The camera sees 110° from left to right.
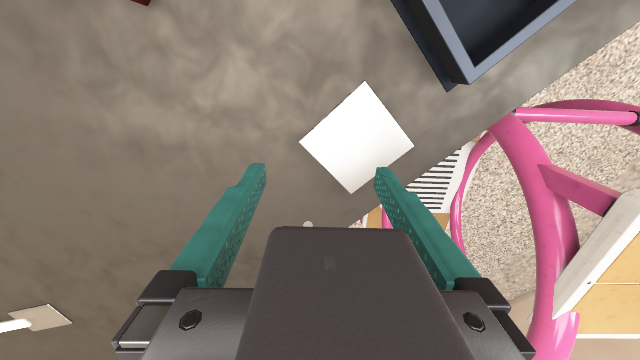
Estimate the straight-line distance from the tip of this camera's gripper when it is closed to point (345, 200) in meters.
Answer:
0.24

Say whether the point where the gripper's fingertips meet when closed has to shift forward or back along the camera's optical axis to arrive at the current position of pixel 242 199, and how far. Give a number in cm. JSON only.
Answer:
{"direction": "back", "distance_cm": 5.0}

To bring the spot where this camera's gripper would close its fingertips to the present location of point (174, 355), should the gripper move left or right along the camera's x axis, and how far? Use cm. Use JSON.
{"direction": "left", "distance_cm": 3.0}

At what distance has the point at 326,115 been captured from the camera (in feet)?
1.08

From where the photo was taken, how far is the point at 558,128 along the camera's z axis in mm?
1225

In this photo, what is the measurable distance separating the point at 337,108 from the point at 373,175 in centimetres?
12.5

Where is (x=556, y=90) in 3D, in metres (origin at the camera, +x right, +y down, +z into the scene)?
(1.190, -0.450, 1.135)

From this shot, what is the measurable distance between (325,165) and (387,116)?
0.389 feet

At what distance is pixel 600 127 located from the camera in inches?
48.31

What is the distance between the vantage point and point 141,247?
0.44m

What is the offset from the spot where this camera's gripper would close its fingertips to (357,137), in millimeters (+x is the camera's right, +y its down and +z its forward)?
(57, -61, 175)

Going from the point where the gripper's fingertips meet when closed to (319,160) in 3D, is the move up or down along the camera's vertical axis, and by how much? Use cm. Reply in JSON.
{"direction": "up", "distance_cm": 2.7}

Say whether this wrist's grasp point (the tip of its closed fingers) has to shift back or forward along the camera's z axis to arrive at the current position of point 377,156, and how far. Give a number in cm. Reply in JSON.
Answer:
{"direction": "forward", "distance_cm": 19.0}

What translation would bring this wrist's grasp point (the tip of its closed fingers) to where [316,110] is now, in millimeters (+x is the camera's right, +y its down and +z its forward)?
(-6, -98, 160)

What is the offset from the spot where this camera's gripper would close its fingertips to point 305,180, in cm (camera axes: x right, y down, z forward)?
(-2.5, 0.4, 21.2)

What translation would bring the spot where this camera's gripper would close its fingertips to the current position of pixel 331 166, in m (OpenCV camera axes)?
(0.018, -0.018, 0.196)

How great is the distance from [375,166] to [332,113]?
0.11 meters

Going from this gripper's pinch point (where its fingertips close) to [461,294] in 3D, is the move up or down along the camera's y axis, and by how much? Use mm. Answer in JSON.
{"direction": "down", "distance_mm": 35}

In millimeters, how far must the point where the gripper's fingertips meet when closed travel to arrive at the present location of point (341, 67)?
203

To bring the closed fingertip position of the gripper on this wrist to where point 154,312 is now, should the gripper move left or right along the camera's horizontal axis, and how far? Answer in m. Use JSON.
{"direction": "left", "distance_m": 0.046}
